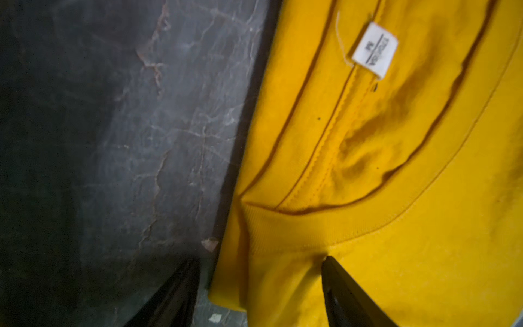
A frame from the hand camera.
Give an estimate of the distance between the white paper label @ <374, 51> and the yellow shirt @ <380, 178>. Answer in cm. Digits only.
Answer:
5.4
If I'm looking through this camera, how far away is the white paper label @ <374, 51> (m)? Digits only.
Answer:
0.073
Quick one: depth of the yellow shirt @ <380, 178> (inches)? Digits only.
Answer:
3.5
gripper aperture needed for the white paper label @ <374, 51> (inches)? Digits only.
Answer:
0.6
